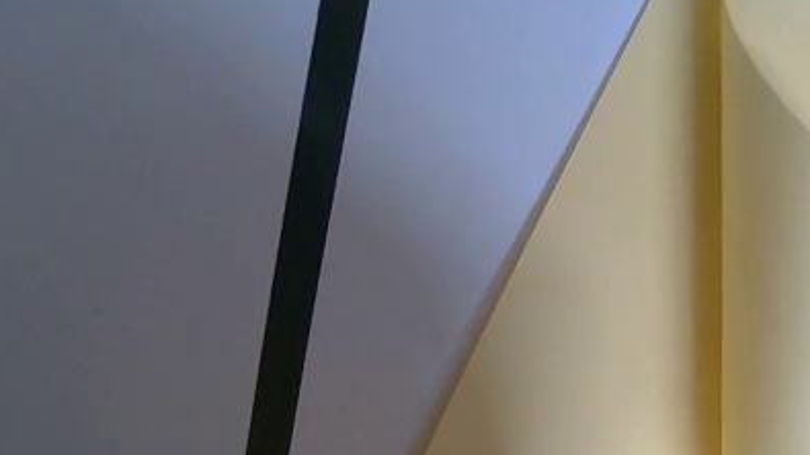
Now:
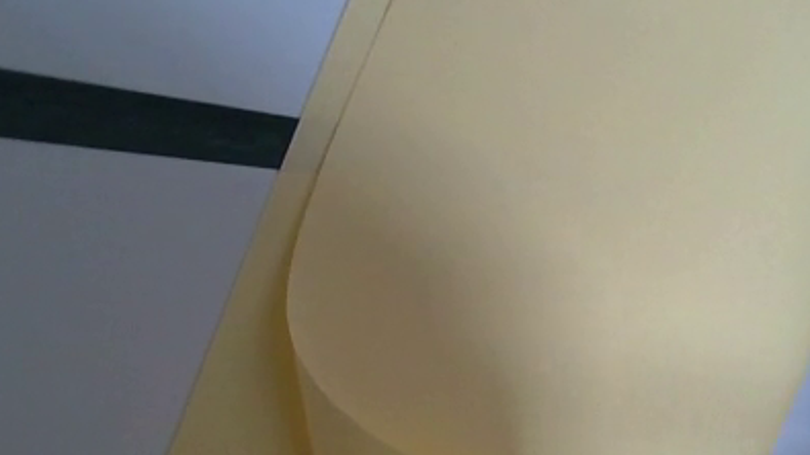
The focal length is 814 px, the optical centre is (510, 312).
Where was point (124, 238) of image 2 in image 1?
[561, 7]
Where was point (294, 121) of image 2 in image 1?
out of view
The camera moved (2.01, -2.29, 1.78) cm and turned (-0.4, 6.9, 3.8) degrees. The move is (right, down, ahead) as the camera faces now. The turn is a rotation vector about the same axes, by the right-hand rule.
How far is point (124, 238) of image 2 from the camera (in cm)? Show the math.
Same point in image 1: (561, 7)
Lens distortion: small
Corrected for the turn = (561, 7) rotated by (0.4, -6.9, -3.8) degrees = (442, 1)
Parallax in x = 442 - 124 = 318 px
Pixels from centre = 442 - 510 = -68 px
Depth = (focal length · move right - pixels from centre · move ahead) / parallax = (814 · 2.01 - (-68) · 1.78) / 318 = (1636.14 - (-121.04)) / 318 = 1757.18 / 318 = 5.5 cm
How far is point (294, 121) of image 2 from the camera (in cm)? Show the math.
Same point in image 1: out of view, so can't triangulate
Estimated depth ≈ 6.1 cm
